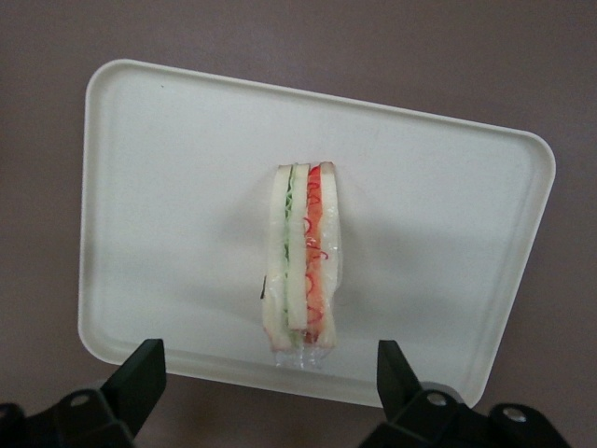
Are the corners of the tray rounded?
Yes, the tray has rounded corners.
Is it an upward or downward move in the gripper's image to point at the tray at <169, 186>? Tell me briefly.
Up.
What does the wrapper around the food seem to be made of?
Clear plastic
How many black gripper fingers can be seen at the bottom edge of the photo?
There are two black gripper fingers.
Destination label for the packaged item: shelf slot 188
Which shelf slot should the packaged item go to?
Shelf slot 188
